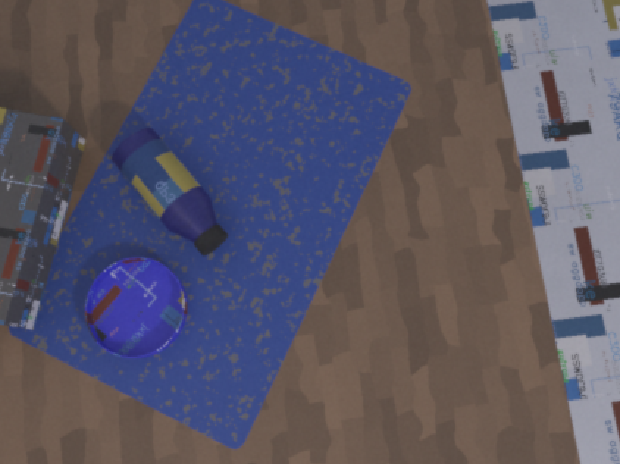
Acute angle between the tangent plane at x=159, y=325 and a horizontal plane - 0 degrees
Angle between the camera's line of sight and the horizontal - 80 degrees
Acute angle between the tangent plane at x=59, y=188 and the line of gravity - 0 degrees
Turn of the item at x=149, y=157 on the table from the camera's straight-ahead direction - 36 degrees
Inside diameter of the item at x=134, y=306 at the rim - 88 millimeters
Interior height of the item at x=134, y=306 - 17 millimeters
